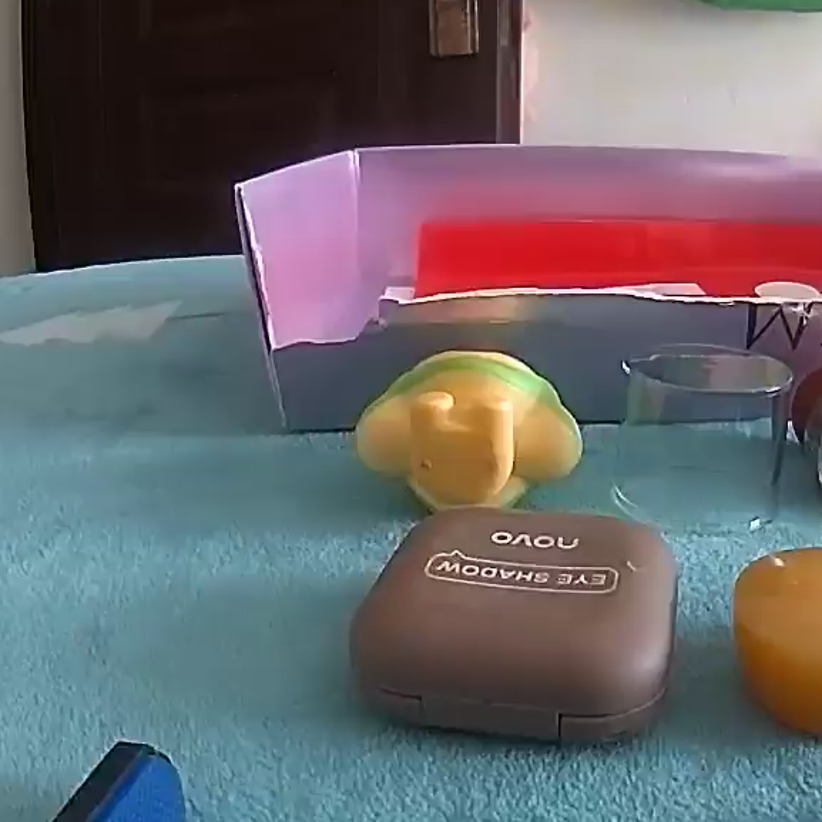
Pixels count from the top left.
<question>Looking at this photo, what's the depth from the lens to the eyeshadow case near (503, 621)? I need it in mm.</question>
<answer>Around 123 mm.</answer>
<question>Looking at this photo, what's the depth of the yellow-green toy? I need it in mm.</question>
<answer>Around 170 mm.</answer>
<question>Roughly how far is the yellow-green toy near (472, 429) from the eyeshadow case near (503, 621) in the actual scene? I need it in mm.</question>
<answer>Around 57 mm.</answer>
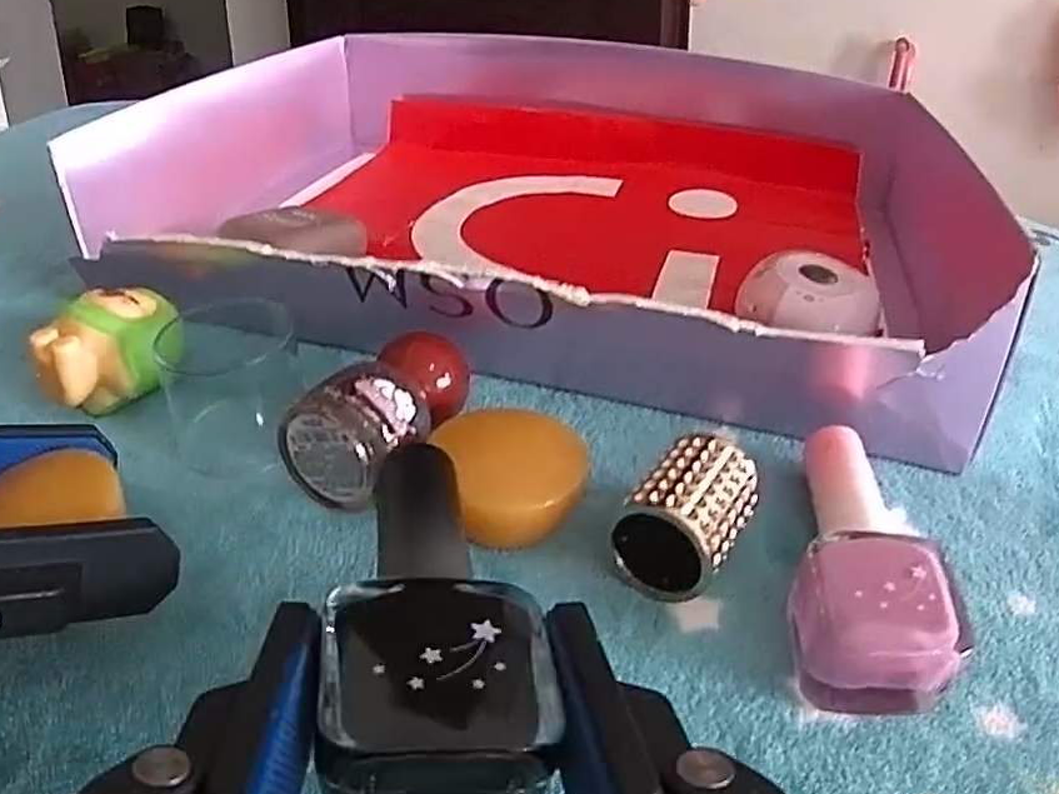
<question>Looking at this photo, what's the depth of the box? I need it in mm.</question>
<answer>Around 289 mm.</answer>
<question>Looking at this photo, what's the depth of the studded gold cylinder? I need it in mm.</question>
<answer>Around 141 mm.</answer>
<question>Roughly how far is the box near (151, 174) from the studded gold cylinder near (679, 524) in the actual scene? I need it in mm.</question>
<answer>Around 252 mm.</answer>
